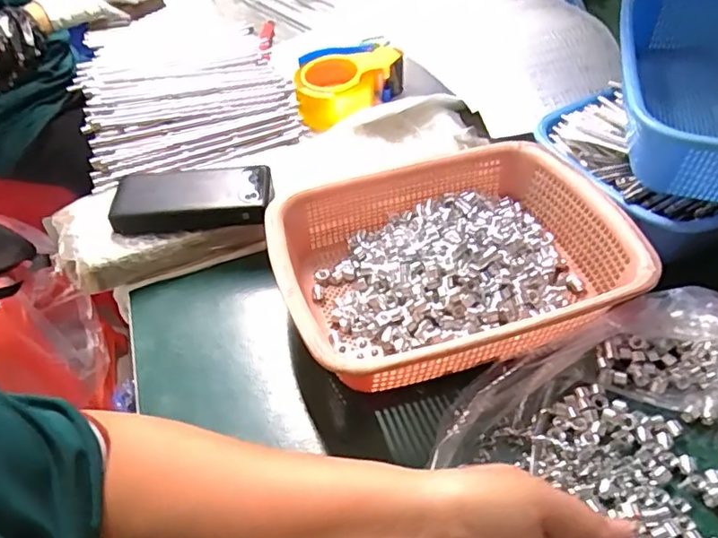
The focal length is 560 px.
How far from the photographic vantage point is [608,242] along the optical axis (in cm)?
49.6

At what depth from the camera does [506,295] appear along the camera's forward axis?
0.487 m

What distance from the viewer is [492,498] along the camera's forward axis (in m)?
0.286

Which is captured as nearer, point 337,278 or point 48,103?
point 337,278

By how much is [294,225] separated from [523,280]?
21.5cm

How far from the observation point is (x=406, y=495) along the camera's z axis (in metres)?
0.290

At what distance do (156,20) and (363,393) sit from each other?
0.821 metres

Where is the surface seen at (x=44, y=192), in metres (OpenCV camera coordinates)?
(-0.625, -0.152, 1.099)

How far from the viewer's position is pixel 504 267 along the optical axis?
49.9 cm

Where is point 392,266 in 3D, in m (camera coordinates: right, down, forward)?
(0.030, -0.002, 0.506)

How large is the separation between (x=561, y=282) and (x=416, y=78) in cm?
39.9

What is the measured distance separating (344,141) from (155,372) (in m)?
0.330

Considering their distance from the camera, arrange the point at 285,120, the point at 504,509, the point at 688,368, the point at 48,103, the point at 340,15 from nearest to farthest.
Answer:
1. the point at 504,509
2. the point at 688,368
3. the point at 285,120
4. the point at 340,15
5. the point at 48,103

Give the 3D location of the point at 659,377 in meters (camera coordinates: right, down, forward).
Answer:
(0.237, 0.086, 0.454)

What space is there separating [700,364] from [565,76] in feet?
1.281

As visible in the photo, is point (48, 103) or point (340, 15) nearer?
point (340, 15)

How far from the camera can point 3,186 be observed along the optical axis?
1.082m

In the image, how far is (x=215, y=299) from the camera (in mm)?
538

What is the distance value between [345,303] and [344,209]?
0.320ft

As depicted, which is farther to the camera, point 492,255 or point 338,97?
point 338,97

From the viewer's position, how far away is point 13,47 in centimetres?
84.5

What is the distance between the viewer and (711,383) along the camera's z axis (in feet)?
1.447

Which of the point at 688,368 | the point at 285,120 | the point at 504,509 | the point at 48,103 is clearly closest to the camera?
the point at 504,509
